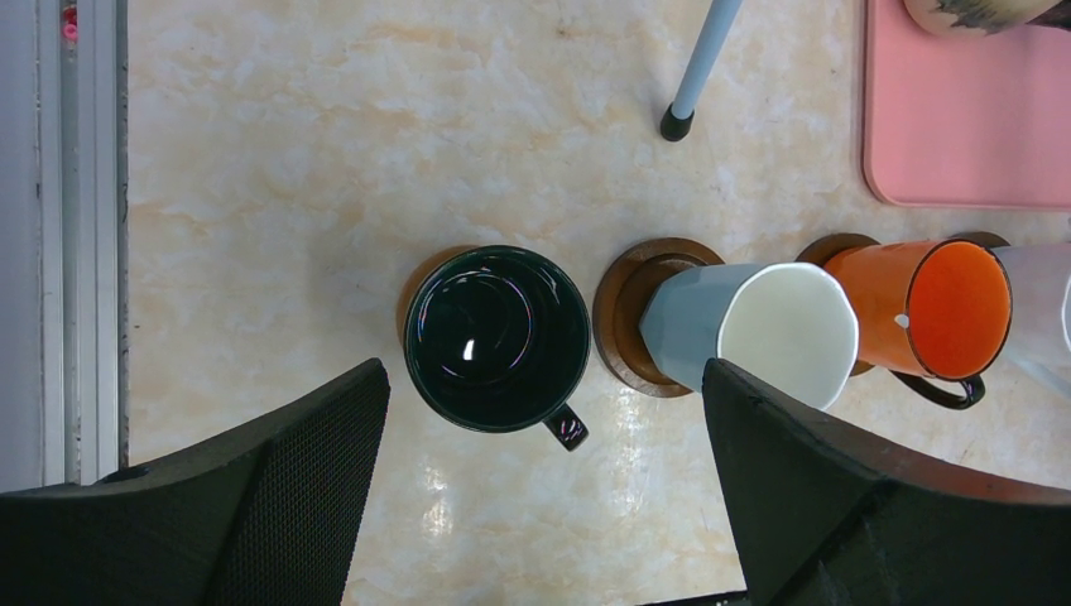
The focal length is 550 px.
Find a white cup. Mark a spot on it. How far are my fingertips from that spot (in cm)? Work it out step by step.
Where the fingertips would meet: at (544, 374), depth: about 14.9 cm
White cup: at (764, 316), depth: about 29.7 cm
Ahead = object depth - fingertip depth = 29.7 - 14.9 = 14.8 cm
Right of the fingertips: about 12.0 cm
Down from the fingertips: about -1.2 cm
Distance = sqrt(ahead^2 + right^2 + down^2) = sqrt(14.8^2 + 12.0^2 + (-1.2)^2) = 19.1 cm
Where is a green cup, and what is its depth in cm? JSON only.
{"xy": [496, 328], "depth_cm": 33.5}
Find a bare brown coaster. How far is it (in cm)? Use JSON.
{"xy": [656, 259], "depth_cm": 36.5}
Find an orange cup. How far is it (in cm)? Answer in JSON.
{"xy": [954, 283], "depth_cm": 35.8}
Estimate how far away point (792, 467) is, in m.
0.095
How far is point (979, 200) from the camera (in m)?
0.452
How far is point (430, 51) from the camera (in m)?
0.327
